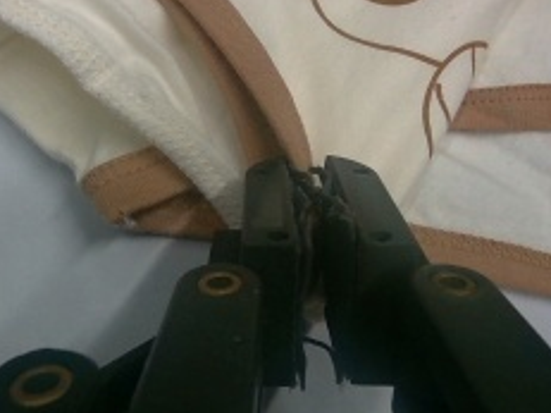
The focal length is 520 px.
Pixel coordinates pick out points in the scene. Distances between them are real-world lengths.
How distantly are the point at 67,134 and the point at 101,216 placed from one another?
0.018m

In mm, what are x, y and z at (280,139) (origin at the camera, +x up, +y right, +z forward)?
(13, 1, 96)

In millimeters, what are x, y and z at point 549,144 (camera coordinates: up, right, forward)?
(16, 71, 136)

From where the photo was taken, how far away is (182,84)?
9.3 centimetres

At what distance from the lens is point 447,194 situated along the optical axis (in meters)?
0.124

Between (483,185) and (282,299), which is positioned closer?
(282,299)

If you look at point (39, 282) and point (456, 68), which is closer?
point (39, 282)

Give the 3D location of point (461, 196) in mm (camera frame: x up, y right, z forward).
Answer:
(2, 44, 125)

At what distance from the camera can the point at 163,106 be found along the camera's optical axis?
0.335 ft

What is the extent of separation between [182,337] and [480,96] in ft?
0.357

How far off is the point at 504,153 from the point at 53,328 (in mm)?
112

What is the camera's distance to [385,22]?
13.6cm

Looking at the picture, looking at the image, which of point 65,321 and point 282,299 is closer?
point 282,299

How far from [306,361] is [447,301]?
0.120 feet

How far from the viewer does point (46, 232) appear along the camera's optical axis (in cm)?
10.3

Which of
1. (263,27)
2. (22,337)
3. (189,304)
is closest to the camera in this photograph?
(189,304)

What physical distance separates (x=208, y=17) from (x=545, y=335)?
99 mm

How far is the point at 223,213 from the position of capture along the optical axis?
9.3 centimetres

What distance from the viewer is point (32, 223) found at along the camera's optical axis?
4.05 inches

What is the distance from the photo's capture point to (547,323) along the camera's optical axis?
118 millimetres

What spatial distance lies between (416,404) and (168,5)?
85 mm

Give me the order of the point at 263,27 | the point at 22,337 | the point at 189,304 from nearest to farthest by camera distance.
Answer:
the point at 189,304 → the point at 22,337 → the point at 263,27

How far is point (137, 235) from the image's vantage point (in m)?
0.106
